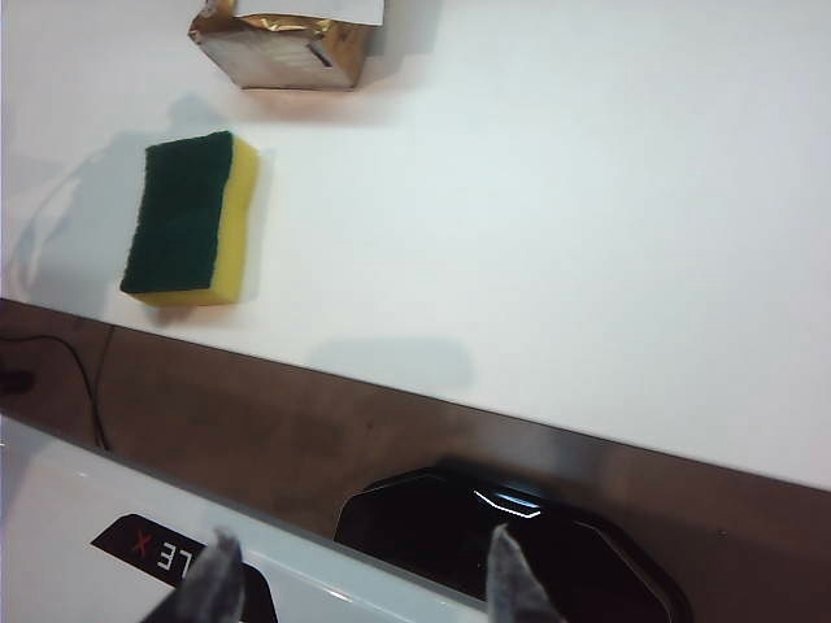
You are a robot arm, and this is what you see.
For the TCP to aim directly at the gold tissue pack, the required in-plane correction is 0.093 meters left and 0.028 meters up.
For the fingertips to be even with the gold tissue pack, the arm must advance 0.320 meters.
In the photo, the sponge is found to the left of the gripper.
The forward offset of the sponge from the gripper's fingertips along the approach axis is 0.253 meters.
